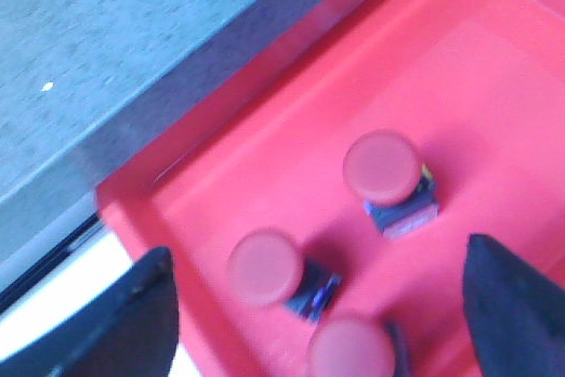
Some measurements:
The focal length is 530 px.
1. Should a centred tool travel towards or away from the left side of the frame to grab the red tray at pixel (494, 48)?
Away from.
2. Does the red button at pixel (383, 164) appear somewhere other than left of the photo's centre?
Yes.
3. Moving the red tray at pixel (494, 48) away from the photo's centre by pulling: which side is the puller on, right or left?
Right.
